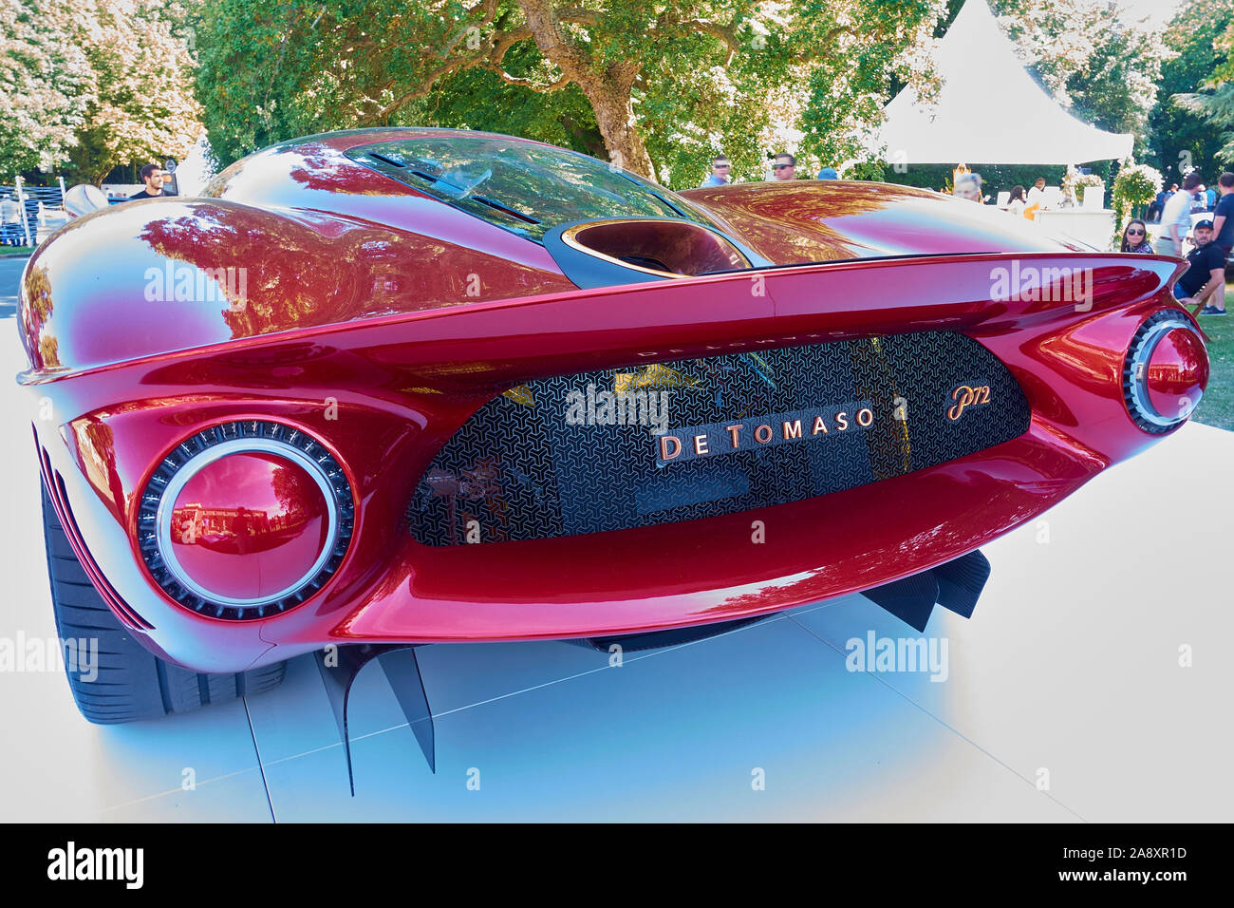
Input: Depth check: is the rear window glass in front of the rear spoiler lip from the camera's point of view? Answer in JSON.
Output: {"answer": false}
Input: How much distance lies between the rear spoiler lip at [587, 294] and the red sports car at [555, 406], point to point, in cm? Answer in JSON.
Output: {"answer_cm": 29}
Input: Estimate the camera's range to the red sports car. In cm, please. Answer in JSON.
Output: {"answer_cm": 200}
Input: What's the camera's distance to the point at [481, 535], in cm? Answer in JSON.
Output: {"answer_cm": 200}
